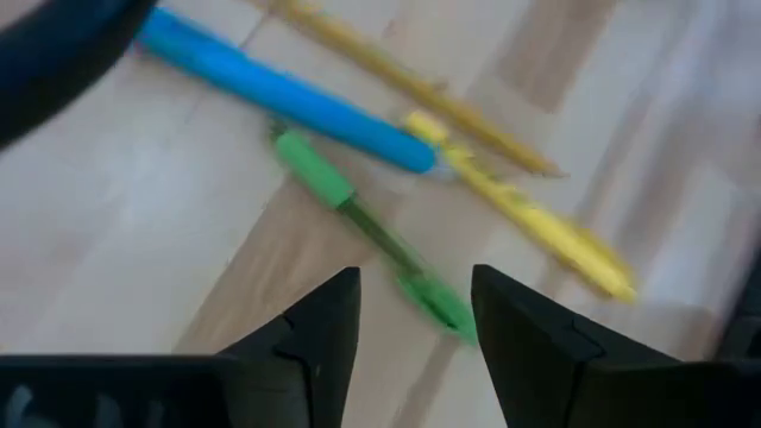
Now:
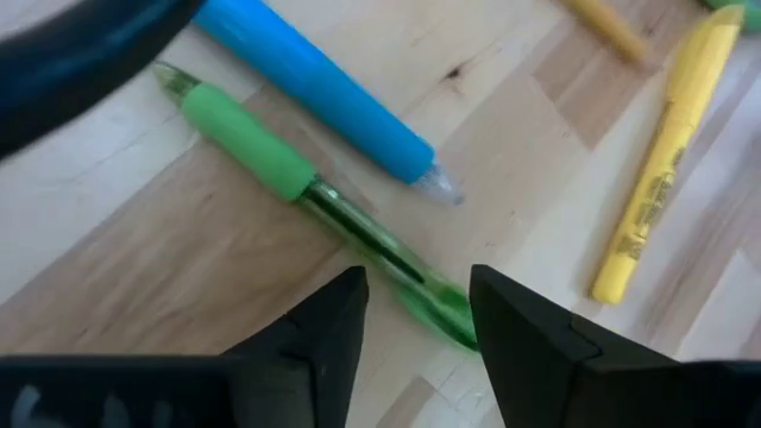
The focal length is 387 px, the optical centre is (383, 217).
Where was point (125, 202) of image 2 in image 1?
[227, 262]
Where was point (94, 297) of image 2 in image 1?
[223, 317]
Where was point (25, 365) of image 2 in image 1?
on the gripper
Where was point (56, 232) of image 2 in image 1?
[196, 286]
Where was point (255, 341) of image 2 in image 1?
on the gripper
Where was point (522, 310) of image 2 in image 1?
on the gripper
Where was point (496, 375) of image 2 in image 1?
on the gripper
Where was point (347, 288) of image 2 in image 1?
on the gripper
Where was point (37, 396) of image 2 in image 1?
on the gripper
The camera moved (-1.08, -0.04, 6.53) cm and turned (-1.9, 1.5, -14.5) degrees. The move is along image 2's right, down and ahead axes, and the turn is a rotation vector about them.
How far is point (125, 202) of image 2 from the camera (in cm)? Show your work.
Match in image 1: (227, 262)
Lens distortion: small
Corrected for the turn = (227, 262) rotated by (1.9, -1.5, 14.5) degrees = (211, 208)
Parallax in x = 211 − 125 = 86 px
Pixels from centre = 211 − 383 = -172 px
Depth = (focal length × move right − pixels from centre × move ahead) ÷ parallax = (387 × (-1.08) − (-172) × 6.53) ÷ 86 = (-417.96 − (-1123.16)) ÷ 86 = 705.2 ÷ 86 = 8.2 cm
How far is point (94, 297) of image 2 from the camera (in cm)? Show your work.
Match in image 1: (223, 317)
Lens distortion: small
Corrected for the turn = (223, 317) rotated by (1.9, -1.5, 14.5) degrees = (194, 260)
Parallax in x = 194 − 94 = 100 px
Pixels from centre = 194 − 383 = -189 px
Depth = (focal length × move right − pixels from centre × move ahead) ÷ parallax = (387 × (-1.08) − (-189) × 6.53) ÷ 100 = (-417.96 − (-1234.17)) ÷ 100 = 816.21 ÷ 100 = 8.2 cm
